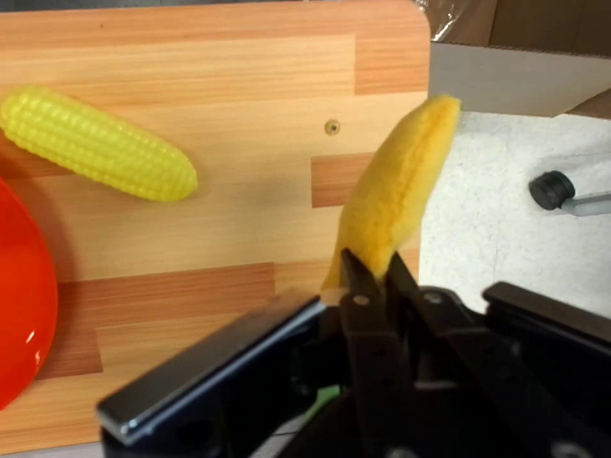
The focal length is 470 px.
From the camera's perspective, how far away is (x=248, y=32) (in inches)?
8.98

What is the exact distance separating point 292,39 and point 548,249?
0.84 meters

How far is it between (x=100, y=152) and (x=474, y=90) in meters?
0.47

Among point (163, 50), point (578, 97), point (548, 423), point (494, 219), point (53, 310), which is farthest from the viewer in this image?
point (494, 219)

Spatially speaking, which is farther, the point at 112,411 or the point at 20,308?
the point at 20,308

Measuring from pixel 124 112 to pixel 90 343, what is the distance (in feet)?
0.44

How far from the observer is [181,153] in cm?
22.5

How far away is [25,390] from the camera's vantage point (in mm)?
271

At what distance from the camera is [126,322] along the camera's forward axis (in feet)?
0.88

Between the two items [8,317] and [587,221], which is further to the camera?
[587,221]

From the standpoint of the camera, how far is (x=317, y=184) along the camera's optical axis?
25.6 cm

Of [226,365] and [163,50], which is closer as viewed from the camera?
[226,365]

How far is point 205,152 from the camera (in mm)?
242

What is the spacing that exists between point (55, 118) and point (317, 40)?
128 mm

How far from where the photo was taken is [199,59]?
22.8 centimetres

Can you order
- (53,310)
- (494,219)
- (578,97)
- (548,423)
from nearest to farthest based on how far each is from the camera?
1. (548,423)
2. (53,310)
3. (578,97)
4. (494,219)

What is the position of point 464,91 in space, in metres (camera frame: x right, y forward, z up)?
(0.190, 0.561, 0.164)

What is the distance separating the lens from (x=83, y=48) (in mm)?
219

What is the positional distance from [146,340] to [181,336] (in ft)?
0.07

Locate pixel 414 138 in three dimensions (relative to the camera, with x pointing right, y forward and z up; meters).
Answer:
(0.037, 0.159, 0.031)

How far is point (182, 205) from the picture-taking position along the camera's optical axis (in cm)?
25.0

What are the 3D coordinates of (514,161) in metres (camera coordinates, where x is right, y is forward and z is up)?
(0.370, 0.836, 0.120)

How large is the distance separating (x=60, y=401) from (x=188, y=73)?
0.21m
